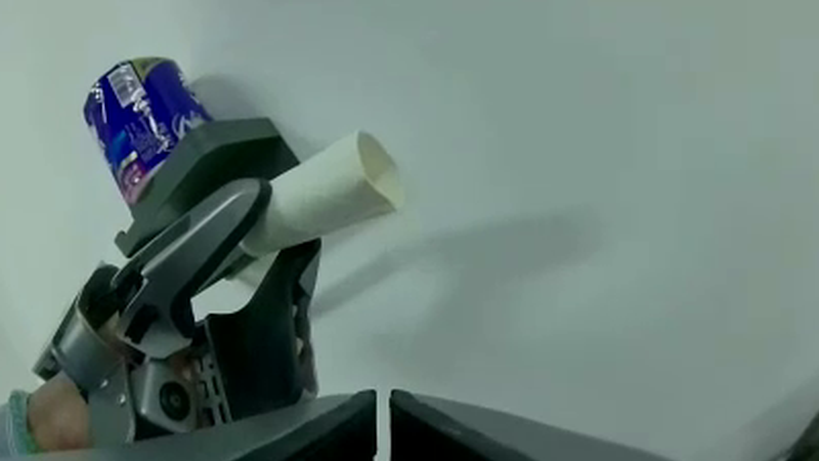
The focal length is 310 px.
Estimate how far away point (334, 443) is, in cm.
8.0
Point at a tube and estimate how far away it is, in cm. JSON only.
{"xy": [328, 187], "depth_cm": 12.8}
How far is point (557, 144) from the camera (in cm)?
21.6
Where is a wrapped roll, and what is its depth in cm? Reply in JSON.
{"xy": [142, 121], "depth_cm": 18.9}
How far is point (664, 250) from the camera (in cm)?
22.1
